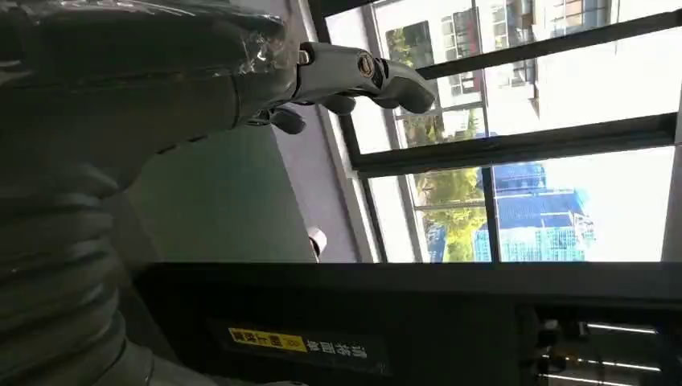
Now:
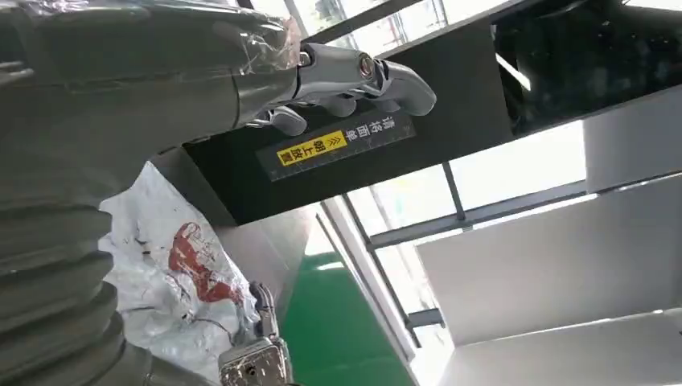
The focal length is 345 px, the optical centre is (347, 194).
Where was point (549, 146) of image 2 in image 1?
[608, 245]
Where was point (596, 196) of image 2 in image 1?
hidden
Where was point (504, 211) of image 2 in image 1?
hidden
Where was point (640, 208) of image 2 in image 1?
out of view
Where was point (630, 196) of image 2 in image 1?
out of view
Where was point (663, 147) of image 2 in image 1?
out of view
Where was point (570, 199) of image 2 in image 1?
hidden
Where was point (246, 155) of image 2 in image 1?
[197, 317]
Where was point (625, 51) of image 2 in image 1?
out of view
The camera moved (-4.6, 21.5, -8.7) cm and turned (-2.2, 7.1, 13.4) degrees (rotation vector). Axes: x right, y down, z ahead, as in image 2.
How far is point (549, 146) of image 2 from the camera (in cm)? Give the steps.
In image 1: (608, 245)
Lens distortion: small
Corrected for the turn = (608, 245) rotated by (2.2, -7.1, -13.4) degrees = (549, 176)
Shift in y = 176 - 146 = 30 px
Pixels from centre = 176 - 194 = -18 px
Depth = (focal length * move down - pixels from centre * move ahead) / shift = (345 * 21.5 - (-18) * (-8.7)) / 30 = (7417.5 - 156.6) / 30 = 7260.9 / 30 = 242.0 cm
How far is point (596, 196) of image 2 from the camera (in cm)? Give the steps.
In image 1: hidden, so can't triangulate
Estimated depth: about 233.9 cm
